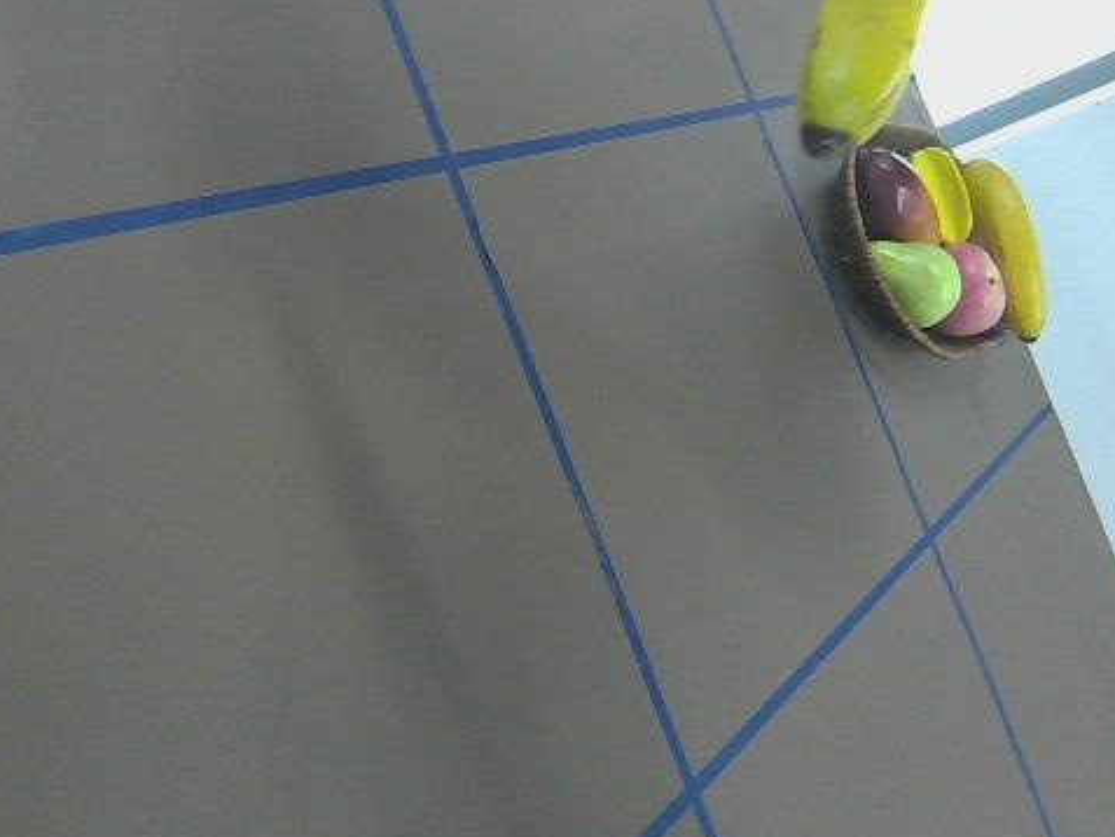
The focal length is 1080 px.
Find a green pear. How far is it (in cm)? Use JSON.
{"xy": [919, 274], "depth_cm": 92.7}
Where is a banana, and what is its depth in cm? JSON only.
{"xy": [1003, 218], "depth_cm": 100.5}
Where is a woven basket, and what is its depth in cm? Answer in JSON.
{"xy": [852, 246], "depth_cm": 93.1}
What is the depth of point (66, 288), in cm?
46.2
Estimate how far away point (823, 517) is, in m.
0.81
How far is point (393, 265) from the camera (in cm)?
59.5
